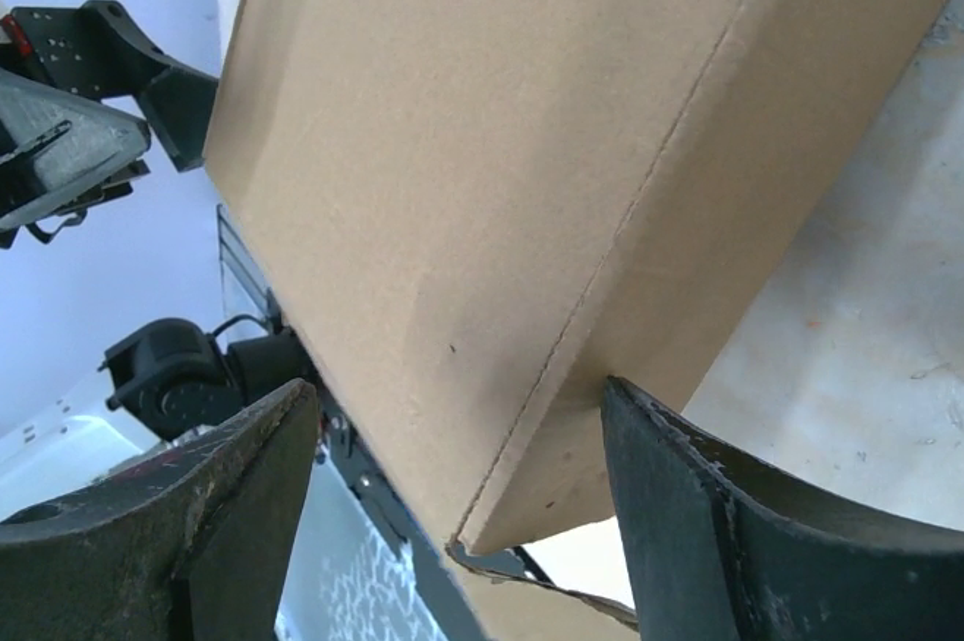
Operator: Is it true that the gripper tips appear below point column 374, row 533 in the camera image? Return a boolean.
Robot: false
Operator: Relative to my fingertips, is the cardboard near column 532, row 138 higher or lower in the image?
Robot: higher
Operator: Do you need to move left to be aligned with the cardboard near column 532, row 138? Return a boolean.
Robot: false
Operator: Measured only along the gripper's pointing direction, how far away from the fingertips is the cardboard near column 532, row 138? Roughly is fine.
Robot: around 4 centimeters
